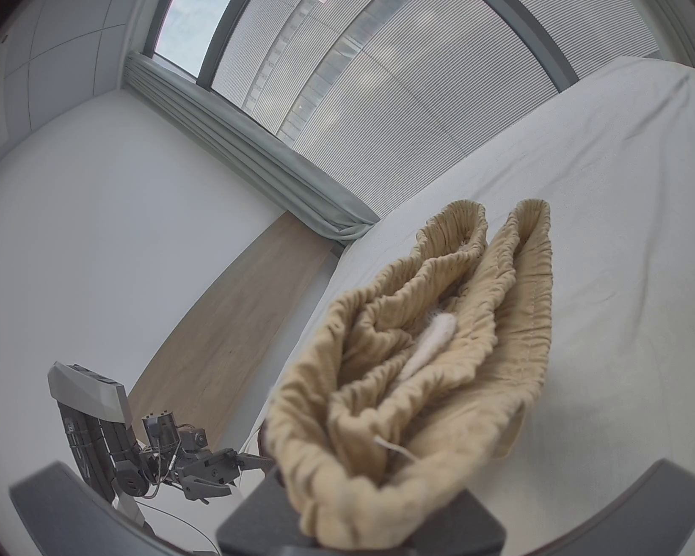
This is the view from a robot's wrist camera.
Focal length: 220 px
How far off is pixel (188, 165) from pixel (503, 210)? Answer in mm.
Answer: 1682mm
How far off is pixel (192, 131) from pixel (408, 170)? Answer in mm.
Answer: 1447mm
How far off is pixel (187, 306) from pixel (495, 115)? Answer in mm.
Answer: 1729mm
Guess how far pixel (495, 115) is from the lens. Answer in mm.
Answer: 810mm
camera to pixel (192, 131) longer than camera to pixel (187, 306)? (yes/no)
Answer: yes
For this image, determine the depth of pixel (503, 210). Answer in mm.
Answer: 426mm
